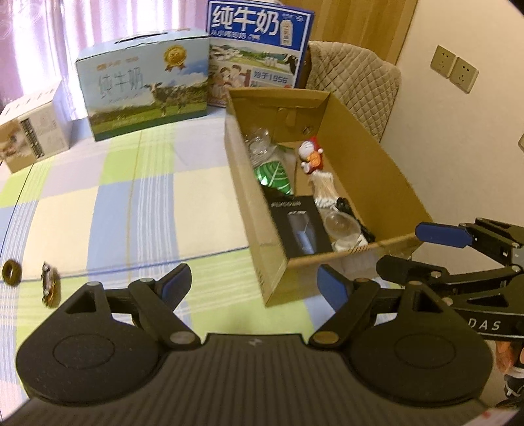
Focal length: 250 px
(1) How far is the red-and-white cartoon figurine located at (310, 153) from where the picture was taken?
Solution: 17.8 inches
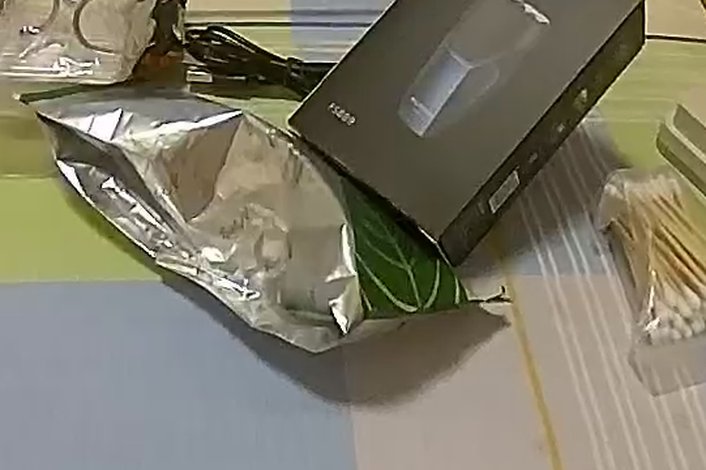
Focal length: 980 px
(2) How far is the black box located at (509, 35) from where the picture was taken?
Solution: 13.9 inches
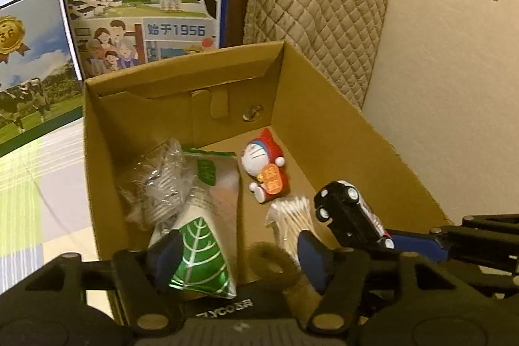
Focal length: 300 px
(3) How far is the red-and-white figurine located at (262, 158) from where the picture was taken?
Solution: 12.4 inches
